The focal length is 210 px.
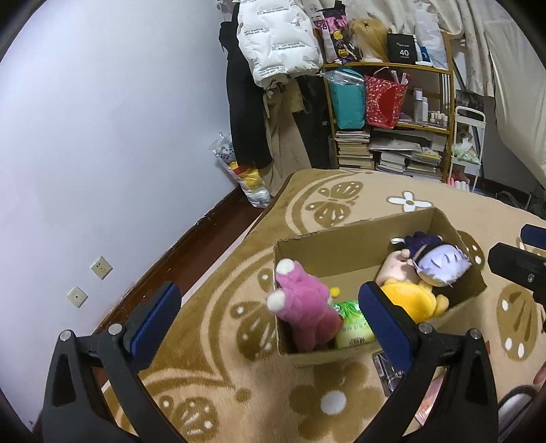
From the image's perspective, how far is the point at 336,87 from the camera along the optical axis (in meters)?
0.82

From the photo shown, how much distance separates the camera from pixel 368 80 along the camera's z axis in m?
0.74

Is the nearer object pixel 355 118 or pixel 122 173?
pixel 122 173

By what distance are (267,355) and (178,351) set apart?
0.15m

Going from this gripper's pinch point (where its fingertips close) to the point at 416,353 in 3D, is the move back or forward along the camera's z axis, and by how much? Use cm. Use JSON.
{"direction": "back", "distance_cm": 7.9}

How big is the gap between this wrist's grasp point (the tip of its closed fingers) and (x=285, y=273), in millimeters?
76

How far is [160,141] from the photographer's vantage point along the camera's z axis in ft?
2.84

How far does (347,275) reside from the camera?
1.028ft

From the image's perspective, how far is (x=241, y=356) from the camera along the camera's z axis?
0.26 meters

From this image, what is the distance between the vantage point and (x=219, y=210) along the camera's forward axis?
127.3cm

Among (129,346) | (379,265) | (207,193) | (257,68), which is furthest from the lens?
(207,193)

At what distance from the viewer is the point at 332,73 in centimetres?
80.6

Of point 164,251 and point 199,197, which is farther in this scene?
point 199,197

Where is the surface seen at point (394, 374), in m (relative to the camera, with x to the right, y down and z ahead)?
(0.149, 0.183, 0.168)

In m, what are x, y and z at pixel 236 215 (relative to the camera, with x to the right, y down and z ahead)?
(-0.215, -0.044, 1.332)

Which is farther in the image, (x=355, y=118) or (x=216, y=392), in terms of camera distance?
(x=355, y=118)

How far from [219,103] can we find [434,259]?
124.9 centimetres

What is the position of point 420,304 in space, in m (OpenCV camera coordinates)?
(0.172, 0.094, 0.181)

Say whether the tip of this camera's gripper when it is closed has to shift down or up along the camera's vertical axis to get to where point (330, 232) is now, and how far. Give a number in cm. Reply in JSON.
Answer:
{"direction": "up", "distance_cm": 2.3}

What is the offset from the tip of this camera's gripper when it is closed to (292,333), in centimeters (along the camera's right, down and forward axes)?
(2.4, 8.6, 7.6)

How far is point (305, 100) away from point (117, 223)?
45.67 inches

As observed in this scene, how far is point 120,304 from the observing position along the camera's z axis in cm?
80.4

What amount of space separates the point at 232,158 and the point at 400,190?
86.4 centimetres

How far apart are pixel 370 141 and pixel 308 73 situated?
516mm

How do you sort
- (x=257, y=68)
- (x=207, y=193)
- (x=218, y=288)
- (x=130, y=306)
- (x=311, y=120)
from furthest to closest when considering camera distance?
(x=207, y=193), (x=311, y=120), (x=130, y=306), (x=257, y=68), (x=218, y=288)

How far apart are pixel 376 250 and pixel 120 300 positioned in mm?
1121

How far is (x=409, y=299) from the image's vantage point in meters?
0.19
